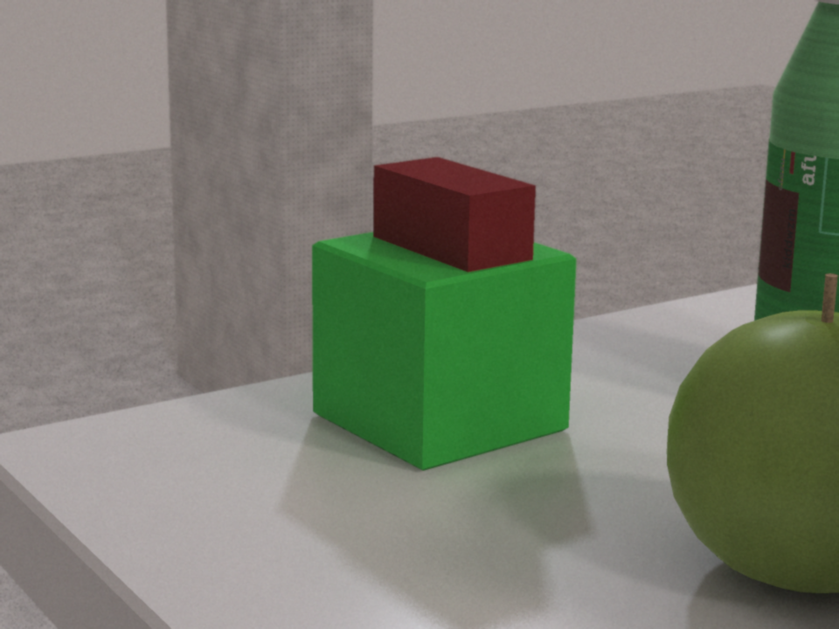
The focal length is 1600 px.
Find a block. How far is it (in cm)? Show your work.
Location: (440, 349)
Edges: (312, 347), (571, 359)
Apparent size = √((571 − 312)² + (359 − 347)²) = 259 px
True size ≈ 7.1 cm
Distance = focal length × true size ÷ apparent size = 1600 × 7.1 ÷ 259 = 43.9 cm
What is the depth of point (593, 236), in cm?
420.0
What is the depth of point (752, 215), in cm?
445.0
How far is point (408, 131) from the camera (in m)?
5.547
